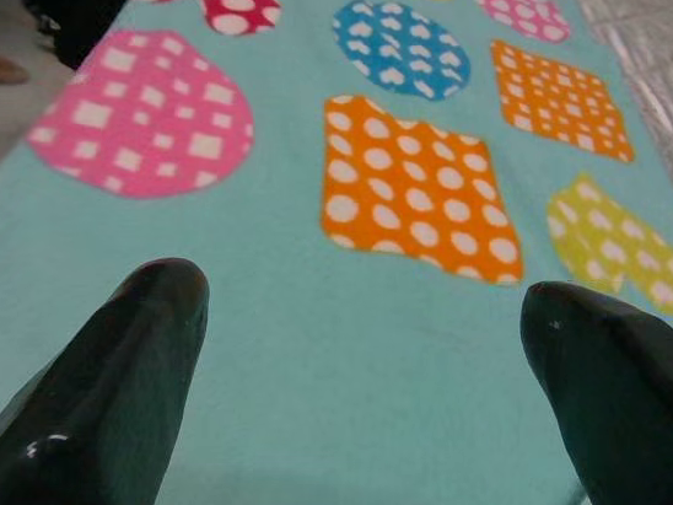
**Question:** Which is the more distant of the surface at (x=308, y=444) and the surface at (x=64, y=194)?
**Answer:** The surface at (x=64, y=194)

**Question:** If you measured from the camera, how much farther would the surface at (x=348, y=32) be than the surface at (x=39, y=192)?
**Answer:** 178 mm

**Question:** Is the surface at (x=423, y=367) more distant from the camera than 400 mm? (Y/N)
**Answer:** N

